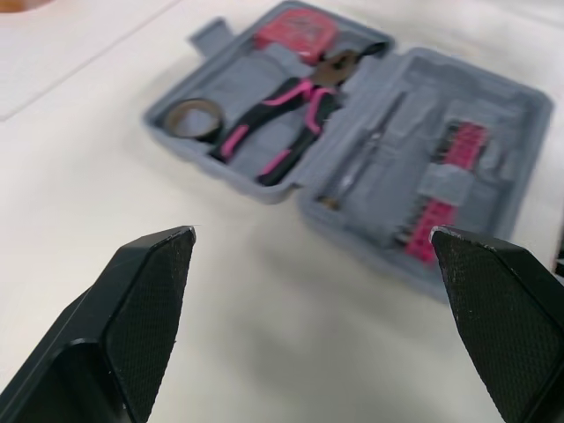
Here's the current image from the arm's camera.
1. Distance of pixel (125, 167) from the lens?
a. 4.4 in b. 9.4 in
b. 9.4 in
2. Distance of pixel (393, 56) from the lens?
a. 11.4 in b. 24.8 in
a. 11.4 in
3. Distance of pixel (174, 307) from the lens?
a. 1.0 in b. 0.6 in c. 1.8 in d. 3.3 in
d. 3.3 in
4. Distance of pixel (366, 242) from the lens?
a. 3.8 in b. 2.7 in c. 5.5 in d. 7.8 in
d. 7.8 in
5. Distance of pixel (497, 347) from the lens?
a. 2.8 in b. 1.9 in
a. 2.8 in
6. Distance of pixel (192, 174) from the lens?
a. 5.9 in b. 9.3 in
b. 9.3 in
